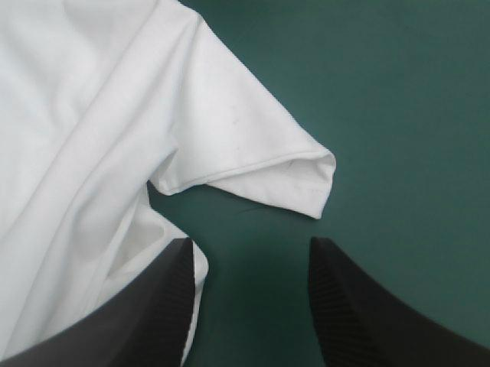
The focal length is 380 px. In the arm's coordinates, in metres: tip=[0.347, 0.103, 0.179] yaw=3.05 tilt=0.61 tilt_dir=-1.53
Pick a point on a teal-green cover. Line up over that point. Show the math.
Teal-green cover: pixel (397, 114)
Going straight down, the gripper lands at: (260, 263)
Gap right in the picture ≈ 0.083 m
Gap up in the picture ≈ 0.091 m
Picture right, in the arm's axes = (cos(yaw), sin(yaw)) = (cos(3.05), sin(3.05)) = (-0.996, 0.091)
Picture up, in the arm's axes = (-sin(yaw), cos(yaw)) = (-0.091, -0.996)
Move = gap right × picture right + gap up × picture up = 0.083 × (-0.996, 0.091) + 0.091 × (-0.091, -0.996) = (-0.091, -0.083) m
Goal = tip + move = (0.347, 0.103) + (-0.091, -0.083) = (0.256, 0.020) m
Length of the move = √((-0.091)² + (-0.083)²) = 0.123 m
Lined up before the move (within 0.02 m)? 0.123 ≥ 0.02, so no
